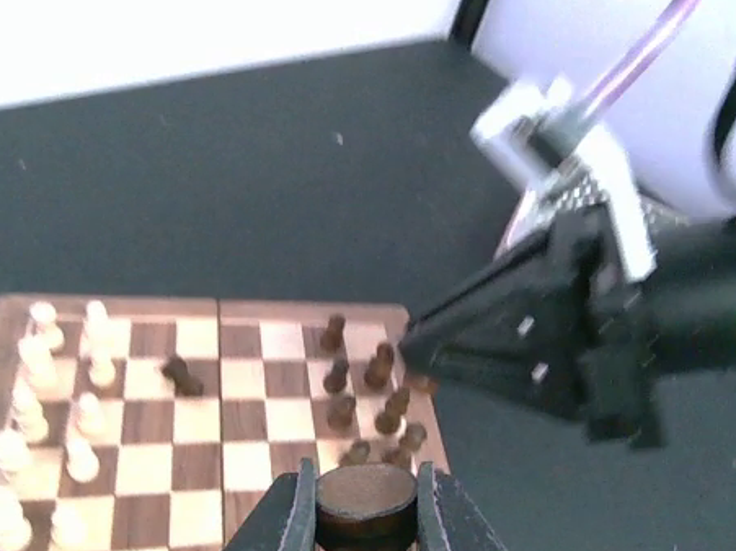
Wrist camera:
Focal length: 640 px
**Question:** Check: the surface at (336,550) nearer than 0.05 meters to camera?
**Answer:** no

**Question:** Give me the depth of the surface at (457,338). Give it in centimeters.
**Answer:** approximately 26.9 centimeters

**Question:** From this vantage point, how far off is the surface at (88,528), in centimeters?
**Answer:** approximately 33.2 centimeters

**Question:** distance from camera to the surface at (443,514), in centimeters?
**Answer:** approximately 7.6 centimeters

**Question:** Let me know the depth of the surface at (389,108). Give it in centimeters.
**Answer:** approximately 74.1 centimeters

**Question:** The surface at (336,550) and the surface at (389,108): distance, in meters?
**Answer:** approximately 0.696 meters

